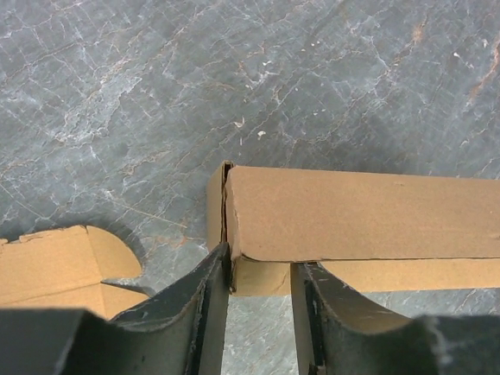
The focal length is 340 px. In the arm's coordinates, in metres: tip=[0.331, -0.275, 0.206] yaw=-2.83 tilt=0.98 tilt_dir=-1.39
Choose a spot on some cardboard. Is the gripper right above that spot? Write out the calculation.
Cardboard: pixel (50, 268)
Spot straight below the gripper: (259, 252)
Offset right in the picture ≈ -0.153 m
Offset up in the picture ≈ -0.018 m
Picture right, in the arm's axes = (cos(yaw), sin(yaw)) = (cos(-2.83), sin(-2.83)) = (-0.952, -0.307)
Picture up, in the arm's axes = (-sin(yaw), cos(yaw)) = (0.307, -0.952)
Move = offset right * picture right + offset up * picture up = -0.153 * (-0.952, -0.307) + (-0.018) * (0.307, -0.952) = (0.140, 0.064) m
Target = tip + move = (0.331, -0.275) + (0.140, 0.064) = (0.471, -0.211) m
Distance to move = sqrt(0.140^2 + 0.064^2) = 0.154 m
Lined up (within 0.02 m)? 0.154 >= 0.02, so no
